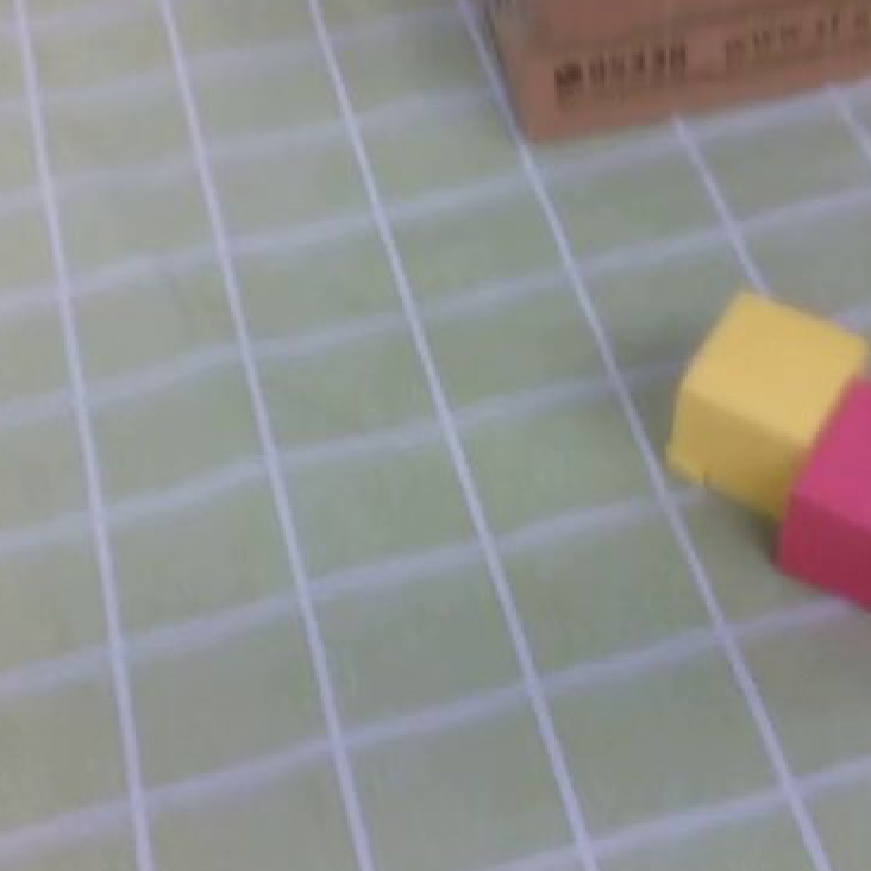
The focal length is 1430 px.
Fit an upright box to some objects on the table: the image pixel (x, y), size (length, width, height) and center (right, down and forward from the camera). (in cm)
1. yellow cube block: [757, 396]; [3.9, 3.5, 3.7]; [8.4, -0.5, 36.5] cm

